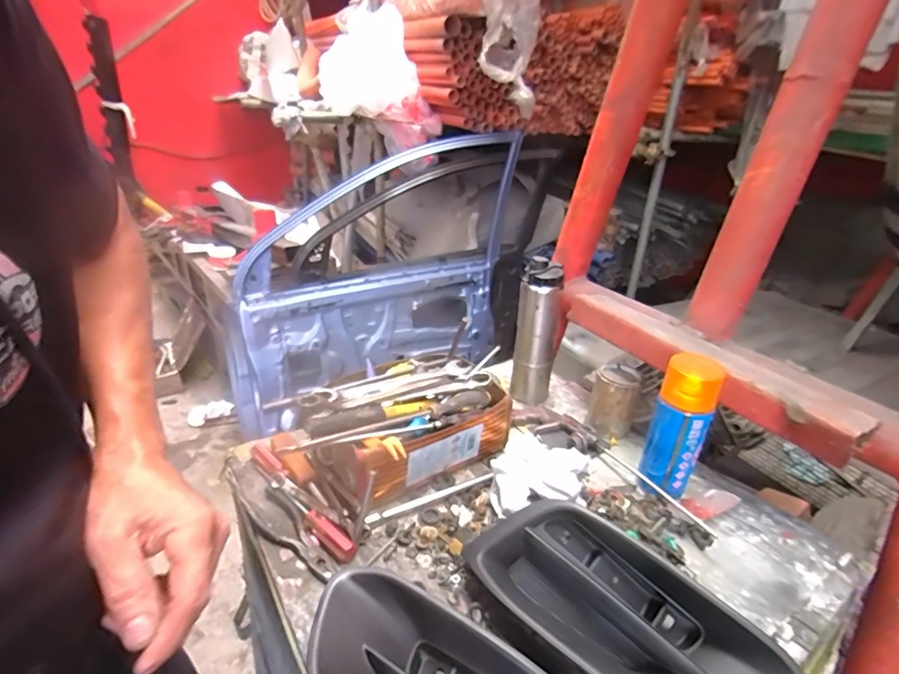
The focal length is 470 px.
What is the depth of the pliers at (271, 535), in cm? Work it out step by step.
Opposite edges: (224, 464), (326, 583)
Physical size parallel to the image plane ≈ 19.5 cm
Apparent size = √((326 − 224)² + (583 − 464)²) = 157 px
Distance from the camera = focal length × physical size / apparent size = 470 × 19.5 / 157 = 58.4 cm
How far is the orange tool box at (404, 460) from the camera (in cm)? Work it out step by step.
Opposite edges: (299, 486), (484, 369)
Physical size parallel to the image plane ≈ 31.6 cm
Apparent size = √((484 − 299)² + (486 − 369)²) = 219 px
Distance from the camera = focal length × physical size / apparent size = 470 × 31.6 / 219 = 67.8 cm
